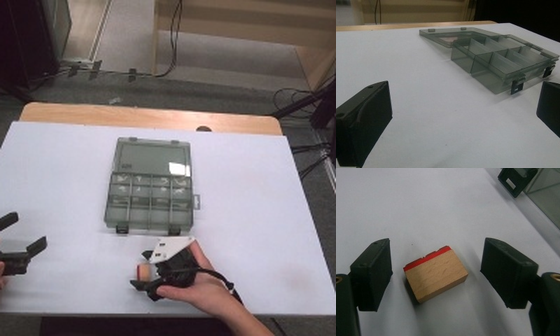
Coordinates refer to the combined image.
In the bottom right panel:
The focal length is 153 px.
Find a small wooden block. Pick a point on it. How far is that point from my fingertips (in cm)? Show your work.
Where the fingertips would meet: at (438, 260), depth: about 11.2 cm
Small wooden block: at (435, 273), depth: about 9.4 cm
Ahead = object depth - fingertip depth = 9.4 - 11.2 = -1.8 cm
Right of the fingertips: about -0.3 cm
Down from the fingertips: about 0.7 cm
Distance = sqrt(ahead^2 + right^2 + down^2) = sqrt((-1.8)^2 + (-0.3)^2 + 0.7^2) = 2.0 cm
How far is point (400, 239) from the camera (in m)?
0.12
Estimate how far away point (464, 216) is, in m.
0.13
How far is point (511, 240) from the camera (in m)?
0.12
